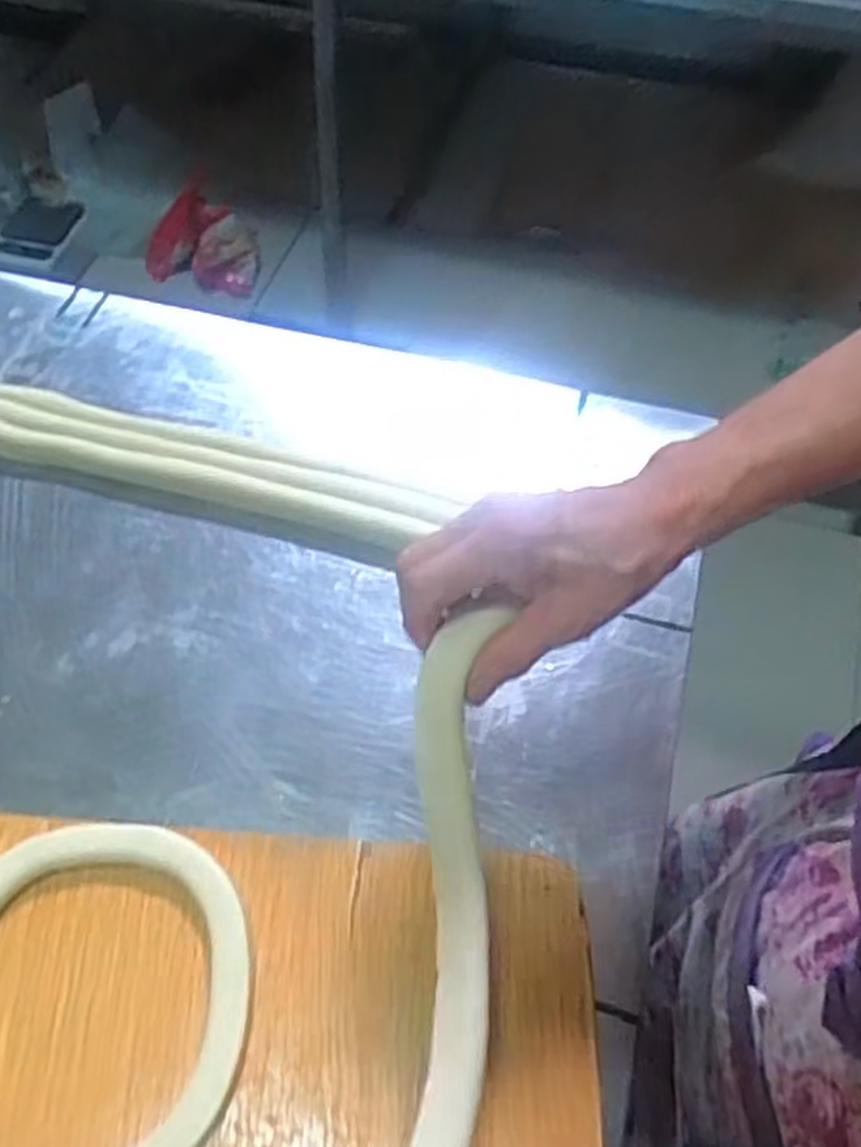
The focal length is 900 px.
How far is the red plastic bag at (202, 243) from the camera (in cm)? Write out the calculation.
Endpoints: (147, 244), (259, 266)
True span ≈ 20.7 cm
Span in pixels = √((259 − 147)² + (266 − 244)²) = 114 px
Distance = focal length × true span / span in pixels = 900 × 20.7 / 114 = 163.4 cm
